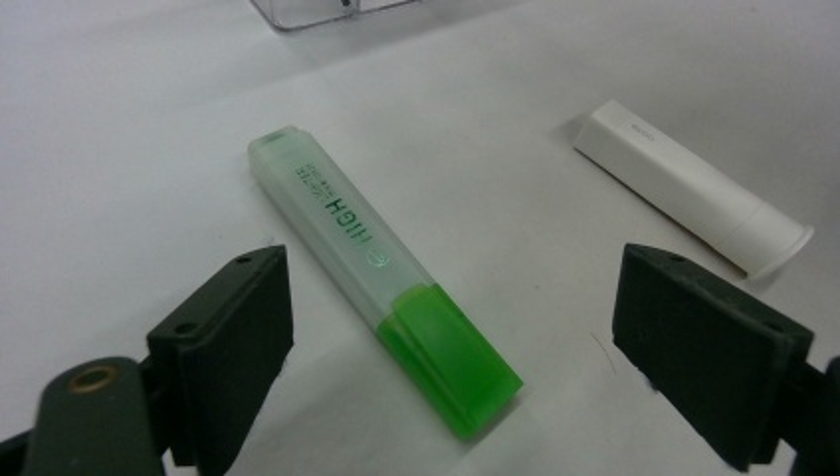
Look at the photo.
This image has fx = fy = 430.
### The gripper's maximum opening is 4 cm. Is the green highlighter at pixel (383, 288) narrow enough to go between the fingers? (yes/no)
yes

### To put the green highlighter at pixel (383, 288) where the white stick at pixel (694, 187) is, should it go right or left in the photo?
right

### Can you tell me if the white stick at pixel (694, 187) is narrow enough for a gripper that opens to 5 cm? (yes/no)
yes

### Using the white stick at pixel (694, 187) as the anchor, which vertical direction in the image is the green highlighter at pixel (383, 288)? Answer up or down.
down

